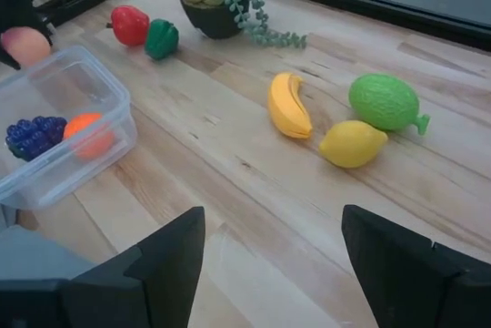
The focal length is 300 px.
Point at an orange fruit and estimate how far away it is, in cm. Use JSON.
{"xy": [95, 145], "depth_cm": 29.4}
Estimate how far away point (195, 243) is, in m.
0.090
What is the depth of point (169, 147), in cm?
33.8
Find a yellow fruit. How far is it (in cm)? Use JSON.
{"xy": [353, 141], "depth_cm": 26.1}
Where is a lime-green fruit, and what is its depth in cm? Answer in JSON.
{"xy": [384, 99], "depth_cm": 27.8}
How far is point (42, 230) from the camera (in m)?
0.298
